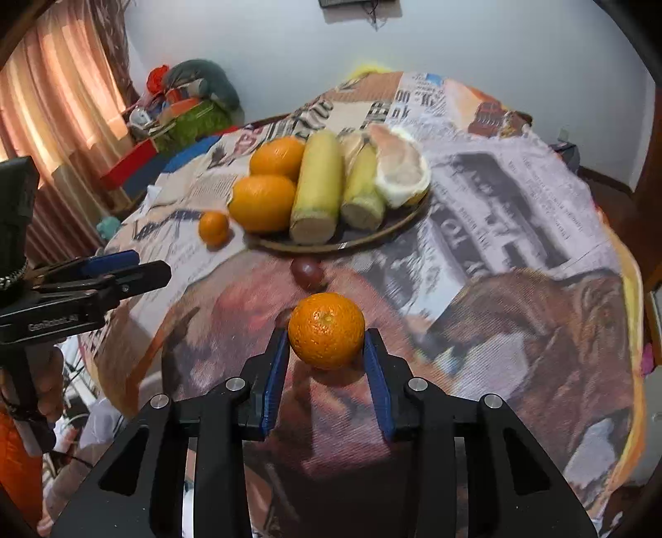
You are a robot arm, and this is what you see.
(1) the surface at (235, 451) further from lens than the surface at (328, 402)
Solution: No
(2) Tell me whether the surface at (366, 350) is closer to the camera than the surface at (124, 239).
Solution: Yes
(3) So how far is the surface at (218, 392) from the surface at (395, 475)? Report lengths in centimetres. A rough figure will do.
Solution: Best guess: 9 cm.
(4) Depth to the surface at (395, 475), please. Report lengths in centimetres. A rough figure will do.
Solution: Roughly 9 cm.
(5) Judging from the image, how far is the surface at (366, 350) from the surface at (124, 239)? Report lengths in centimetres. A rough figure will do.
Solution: Approximately 42 cm.
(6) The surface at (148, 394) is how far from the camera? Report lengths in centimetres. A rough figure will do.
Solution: The depth is 14 cm.
